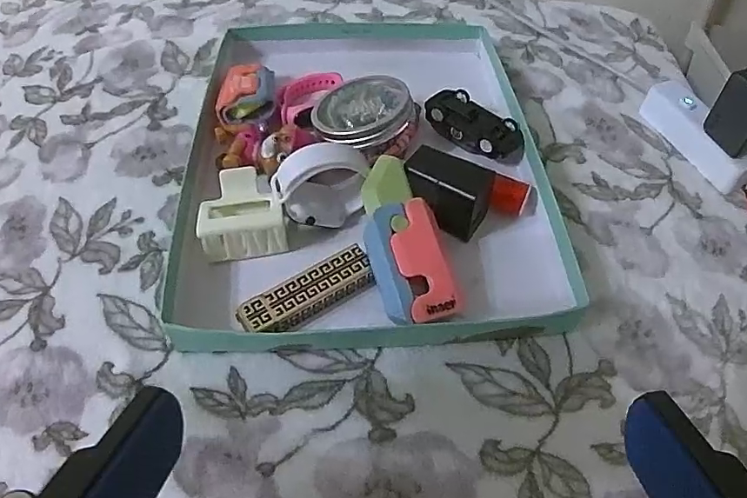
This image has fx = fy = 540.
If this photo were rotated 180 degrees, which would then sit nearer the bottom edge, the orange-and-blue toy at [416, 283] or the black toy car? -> the black toy car
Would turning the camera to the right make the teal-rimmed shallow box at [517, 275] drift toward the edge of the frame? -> no
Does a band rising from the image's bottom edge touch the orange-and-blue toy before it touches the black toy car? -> yes
